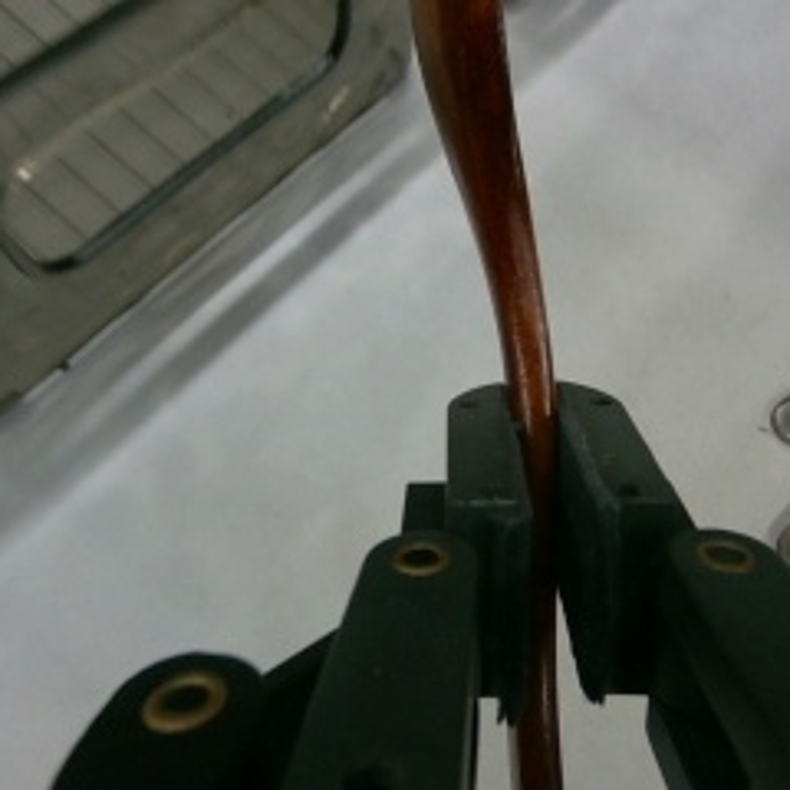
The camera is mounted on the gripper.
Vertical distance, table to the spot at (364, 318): 0.0 in
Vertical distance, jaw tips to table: 2.4 in
